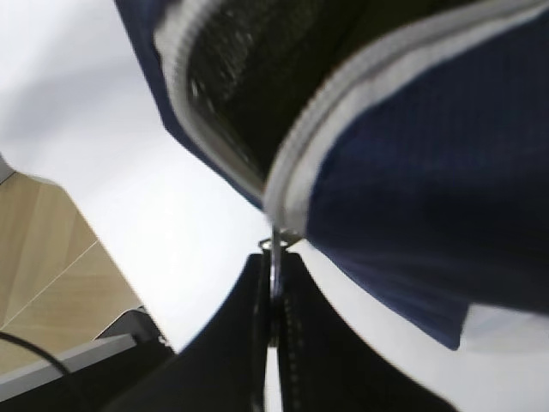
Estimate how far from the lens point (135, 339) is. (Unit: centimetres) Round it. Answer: 71
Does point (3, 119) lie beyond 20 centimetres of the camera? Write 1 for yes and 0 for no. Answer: 1
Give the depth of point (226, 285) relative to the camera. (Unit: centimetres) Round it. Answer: 25
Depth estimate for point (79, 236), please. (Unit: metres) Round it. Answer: 1.08
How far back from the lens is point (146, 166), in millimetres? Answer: 287
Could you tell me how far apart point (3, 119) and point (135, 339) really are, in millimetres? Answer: 487
